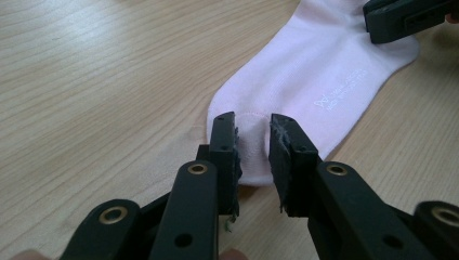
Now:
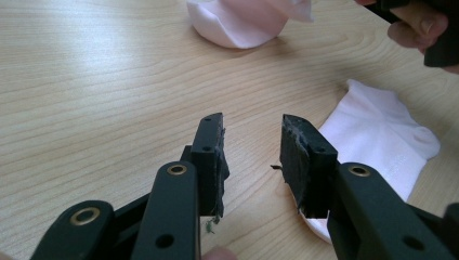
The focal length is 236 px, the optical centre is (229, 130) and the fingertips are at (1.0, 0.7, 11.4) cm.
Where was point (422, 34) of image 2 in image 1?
out of view
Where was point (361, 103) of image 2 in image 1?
[318, 12]
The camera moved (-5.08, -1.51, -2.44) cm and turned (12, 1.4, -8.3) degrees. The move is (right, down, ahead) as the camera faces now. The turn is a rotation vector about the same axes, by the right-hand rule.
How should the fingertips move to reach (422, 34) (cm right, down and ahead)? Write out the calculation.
Match in image 1: out of view, so can't triangulate
Depth by eye ≈ 18.2 cm
Right of the camera ≈ 15.1 cm
Down from the camera ≈ -7.5 cm
Offset = (right, down, depth) − fingertips = (15.1, -7.5, 18.2) − (1.0, 0.7, 11.4) = (14.1, -8.2, 6.8) cm
Between the fingers? no
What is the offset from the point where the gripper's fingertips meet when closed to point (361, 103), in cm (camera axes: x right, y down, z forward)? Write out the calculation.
Match in image 1: (318, 12)
Lens distortion: small
Corrected for the turn = (318, 12) rotated by (-12, -1.4, 8.3) degrees = (317, 81)
Disparity in x = 317 − 361 = -44 px
Pixels from centre = 317 − 229 = 88 px
Depth = (focal length × move right − pixels from centre × move ahead) / disparity = (236 × (-5.08) − 88 × (-2.44)) / (-44) = (-1198.88 − (-214.72)) / (-44) = -984.16 / (-44) = 22.4 cm
Right of the camera = (x − centre x) × depth / focal length = (361 − 229) × 22.4 / 236 = 12.5 cm
Down from the camera = (y − centre y) × depth / focal length = (103 − 130) × 22.4 / 236 = -2.6 cm
Offset = (right, down, depth) − fingertips = (12.5, -2.6, 22.4) − (1.0, 0.7, 11.4) = (11.5, -3.3, 11.0) cm
Between the fingers? no
